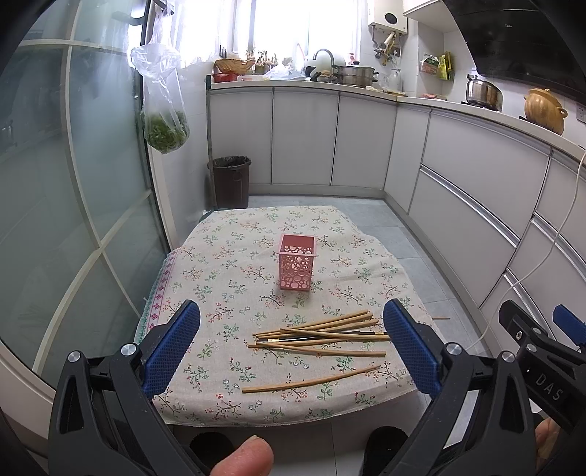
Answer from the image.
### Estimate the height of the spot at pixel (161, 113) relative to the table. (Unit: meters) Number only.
0.390

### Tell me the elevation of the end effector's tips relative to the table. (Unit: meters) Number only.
0.287

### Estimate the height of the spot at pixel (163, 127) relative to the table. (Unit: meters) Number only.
0.358

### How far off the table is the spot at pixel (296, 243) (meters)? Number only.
0.078

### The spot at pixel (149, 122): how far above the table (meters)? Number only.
0.374

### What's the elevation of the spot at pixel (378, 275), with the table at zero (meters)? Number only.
0.000

